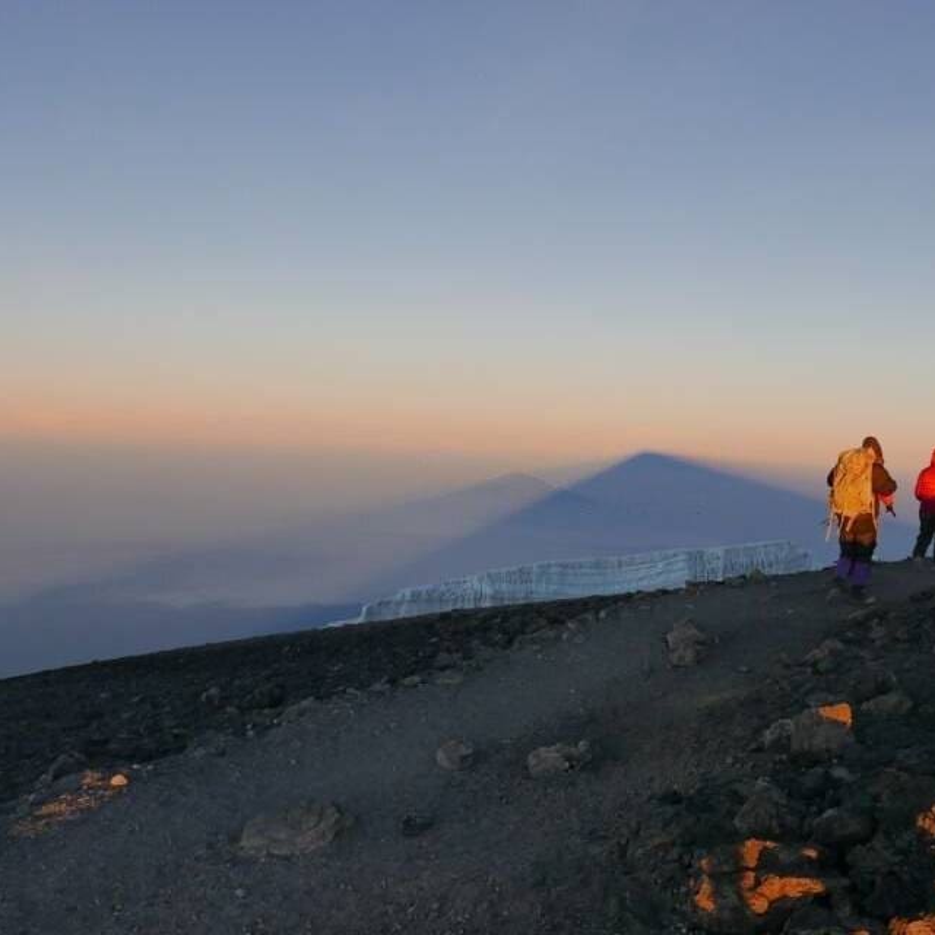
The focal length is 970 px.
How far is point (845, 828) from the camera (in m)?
5.70
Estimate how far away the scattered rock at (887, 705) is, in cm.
762.5
